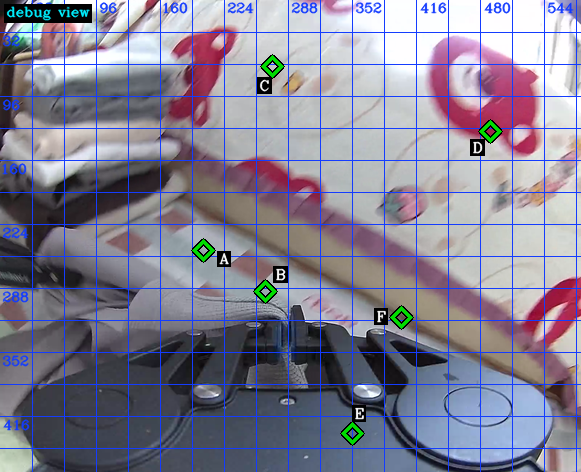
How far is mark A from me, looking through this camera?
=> 47.3 centimetres
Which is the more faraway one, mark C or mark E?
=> Mark C
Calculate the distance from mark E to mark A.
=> 45.9 centimetres
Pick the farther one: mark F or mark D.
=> Mark F
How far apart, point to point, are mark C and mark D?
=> 39.8 centimetres
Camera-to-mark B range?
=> 42.1 centimetres
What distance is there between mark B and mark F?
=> 27.0 centimetres
